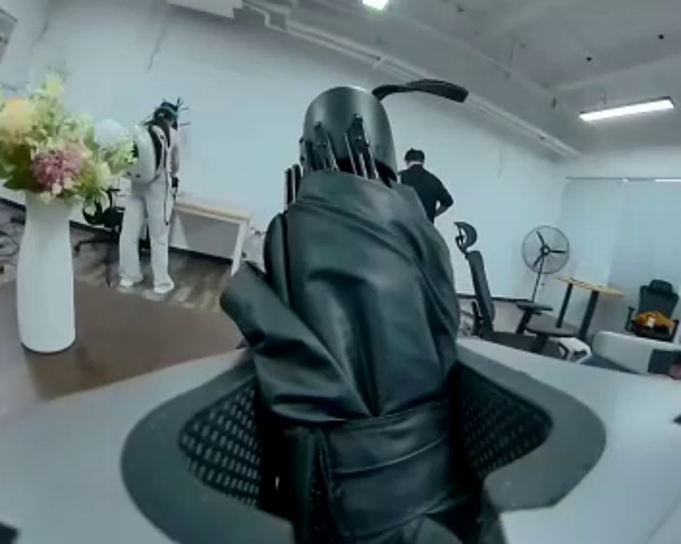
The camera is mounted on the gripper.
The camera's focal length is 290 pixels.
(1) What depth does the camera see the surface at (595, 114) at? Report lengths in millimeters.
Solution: The camera is 2493 millimeters from the surface at (595, 114).
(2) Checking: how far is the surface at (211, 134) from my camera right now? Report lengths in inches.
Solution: It's roughly 113.6 inches from the lens.
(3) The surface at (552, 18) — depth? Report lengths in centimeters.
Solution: Approximately 199.4 centimeters.
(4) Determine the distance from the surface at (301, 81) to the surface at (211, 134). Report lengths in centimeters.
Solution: It comes to 122.3 centimeters.
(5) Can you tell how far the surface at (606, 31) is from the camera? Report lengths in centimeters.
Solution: Looks like 180.2 centimeters.
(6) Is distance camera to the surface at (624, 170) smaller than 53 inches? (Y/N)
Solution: N
